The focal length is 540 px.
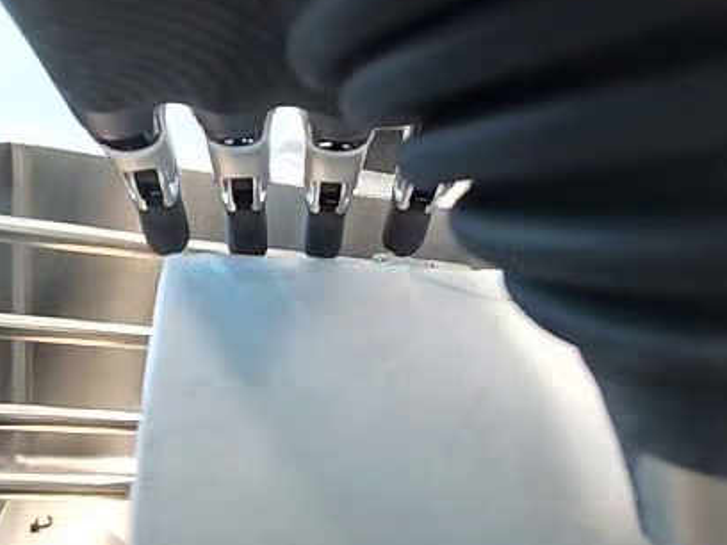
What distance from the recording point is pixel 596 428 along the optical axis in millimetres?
105

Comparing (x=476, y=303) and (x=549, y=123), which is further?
(x=476, y=303)

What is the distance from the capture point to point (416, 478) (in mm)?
92

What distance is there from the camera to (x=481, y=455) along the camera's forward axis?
0.098 m

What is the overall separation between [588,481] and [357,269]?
71 mm

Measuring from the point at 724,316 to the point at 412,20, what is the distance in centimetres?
4.4

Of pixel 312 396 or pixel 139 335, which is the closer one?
pixel 312 396

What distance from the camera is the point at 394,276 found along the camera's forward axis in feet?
0.462

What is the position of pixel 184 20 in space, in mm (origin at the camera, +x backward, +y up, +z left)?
(-69, 34, 24)

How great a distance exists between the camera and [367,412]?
4.01 inches

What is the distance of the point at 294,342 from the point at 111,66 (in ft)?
0.208

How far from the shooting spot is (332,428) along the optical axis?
9.8 cm

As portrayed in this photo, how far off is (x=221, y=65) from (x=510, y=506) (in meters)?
0.083

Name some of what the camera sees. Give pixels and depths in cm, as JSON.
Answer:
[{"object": "white cup", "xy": [350, 474], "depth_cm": 9.1}]

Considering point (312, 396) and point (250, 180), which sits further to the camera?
point (250, 180)

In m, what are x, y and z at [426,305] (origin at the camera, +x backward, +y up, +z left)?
(-0.130, -0.008, -0.015)

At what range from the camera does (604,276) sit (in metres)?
0.061

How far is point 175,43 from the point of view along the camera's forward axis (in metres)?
0.074
